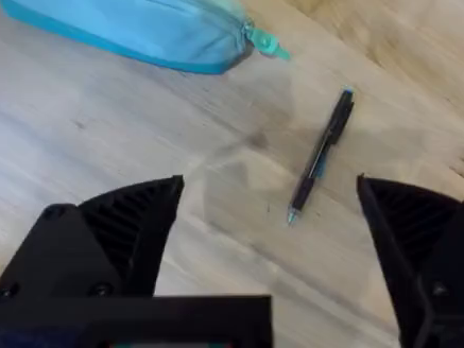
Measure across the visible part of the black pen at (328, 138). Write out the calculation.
Physical size ≈ 14.5 cm
Endpoints: (289, 223), (351, 91)
Apparent size = √((351 - 289)² + (223 - 91)²) = 146 px
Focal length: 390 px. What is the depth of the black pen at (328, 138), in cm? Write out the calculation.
Depth = focal length · physical size / apparent size = 390 · 14.5 / 146 = 38.7 cm
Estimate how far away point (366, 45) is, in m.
0.387
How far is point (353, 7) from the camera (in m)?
0.384
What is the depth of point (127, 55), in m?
0.359
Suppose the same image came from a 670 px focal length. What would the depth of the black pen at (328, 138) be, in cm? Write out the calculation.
Depth = focal length · physical size / apparent size = 670 · 14.5 / 146 = 66.5 cm
